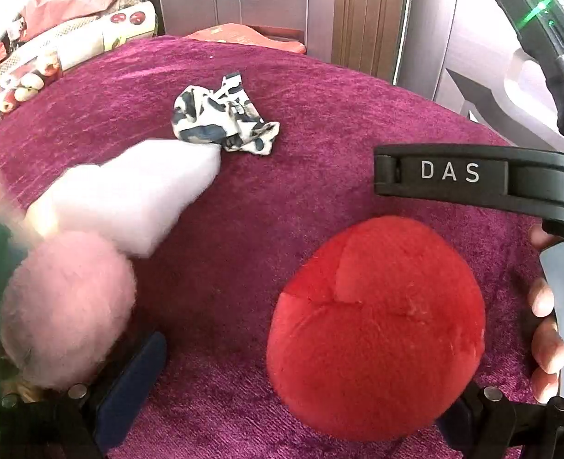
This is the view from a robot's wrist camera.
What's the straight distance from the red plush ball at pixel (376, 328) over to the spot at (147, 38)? Looks like 26.5 inches.
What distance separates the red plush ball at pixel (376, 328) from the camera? I'd estimate 2.4 inches.
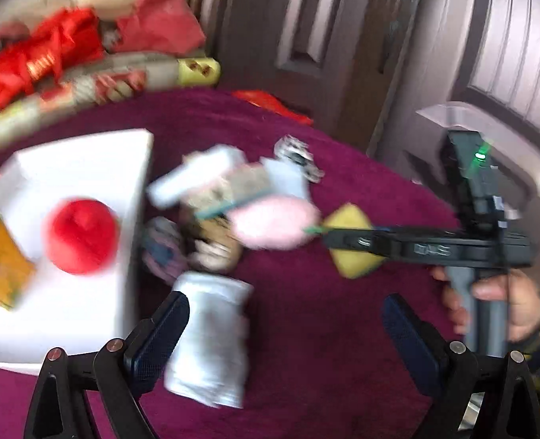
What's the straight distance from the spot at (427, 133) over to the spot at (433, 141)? Looks like 1.1 inches.
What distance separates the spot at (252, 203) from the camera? I'd estimate 7.7 inches.
